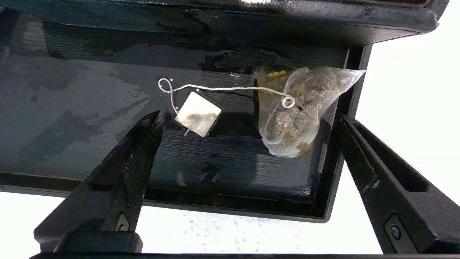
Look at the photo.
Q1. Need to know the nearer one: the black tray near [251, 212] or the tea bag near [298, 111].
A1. The tea bag

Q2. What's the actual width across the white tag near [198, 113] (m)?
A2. Approximately 0.022 m

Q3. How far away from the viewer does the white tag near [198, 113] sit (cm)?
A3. Approximately 14.4 cm

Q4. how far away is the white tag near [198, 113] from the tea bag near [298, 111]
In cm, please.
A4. Approximately 6.0 cm

